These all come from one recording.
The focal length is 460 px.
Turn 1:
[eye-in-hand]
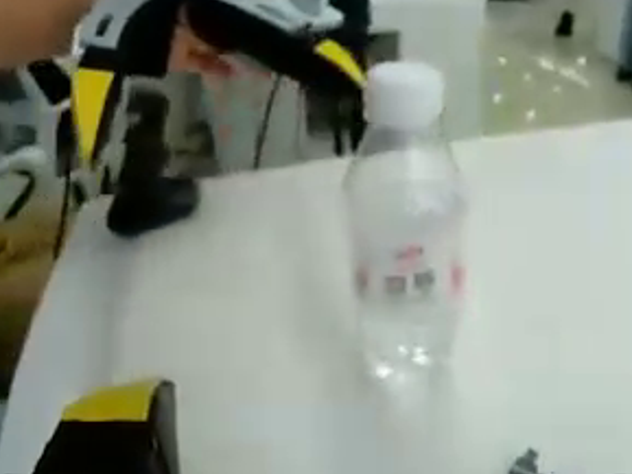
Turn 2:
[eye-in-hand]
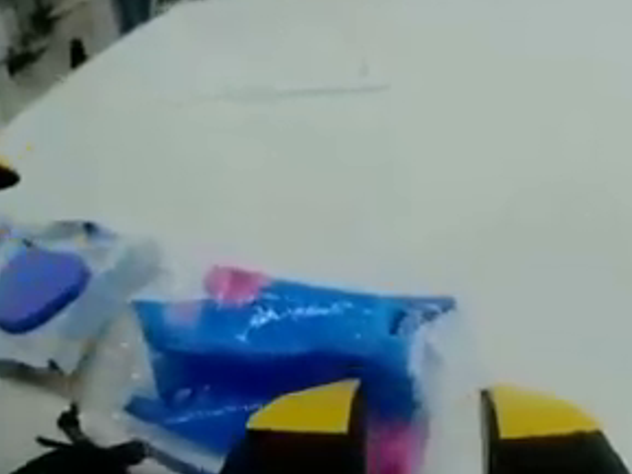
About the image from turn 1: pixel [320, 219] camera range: 16.3in
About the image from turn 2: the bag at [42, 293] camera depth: 11.0in
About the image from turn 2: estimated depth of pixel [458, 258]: 8.7in
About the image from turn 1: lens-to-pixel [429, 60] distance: 70.2in
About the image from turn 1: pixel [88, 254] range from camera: 16.0in
